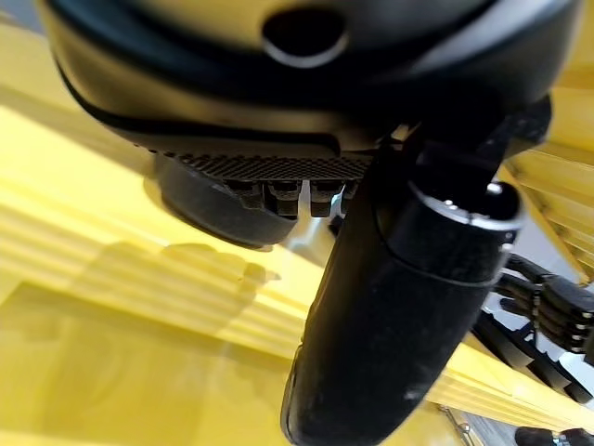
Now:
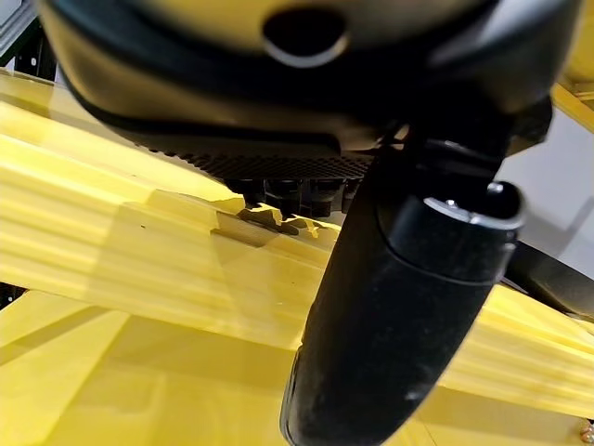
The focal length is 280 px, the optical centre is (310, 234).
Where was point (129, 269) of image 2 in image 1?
[34, 264]
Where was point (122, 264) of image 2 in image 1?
[29, 260]
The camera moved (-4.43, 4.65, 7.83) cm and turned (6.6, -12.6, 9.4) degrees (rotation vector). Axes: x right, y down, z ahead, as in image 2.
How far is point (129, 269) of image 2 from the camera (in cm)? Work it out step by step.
Match in image 1: (34, 264)
Lens distortion: small
Corrected for the turn = (34, 264) rotated by (-6.6, 12.6, -9.4) degrees = (139, 324)
Disparity in y = 324 - 269 = 55 px
Pixels from centre = 324 - 234 = 90 px
Depth = (focal length * move down - pixels from centre * move ahead) / disparity = (280 * 4.65 - 90 * 7.83) / 55 = (1302 - 704.7) / 55 = 597.3 / 55 = 10.9 cm
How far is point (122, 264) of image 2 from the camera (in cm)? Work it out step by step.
Match in image 1: (29, 260)
Lens distortion: small
Corrected for the turn = (29, 260) rotated by (-6.6, 12.6, -9.4) degrees = (136, 321)
Disparity in y = 321 - 264 = 57 px
Pixels from centre = 321 - 234 = 87 px
Depth = (focal length * move down - pixels from centre * move ahead) / disparity = (280 * 4.65 - 87 * 7.83) / 57 = (1302 - 681.21) / 57 = 620.79 / 57 = 10.9 cm
